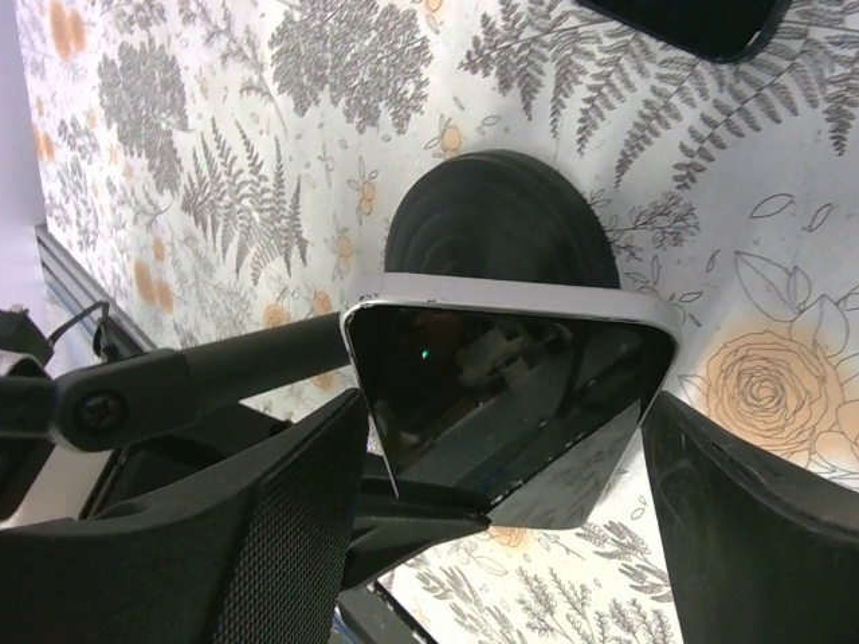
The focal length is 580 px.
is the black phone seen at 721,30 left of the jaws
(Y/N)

N

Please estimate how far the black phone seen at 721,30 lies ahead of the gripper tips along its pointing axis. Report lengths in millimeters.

83 millimeters

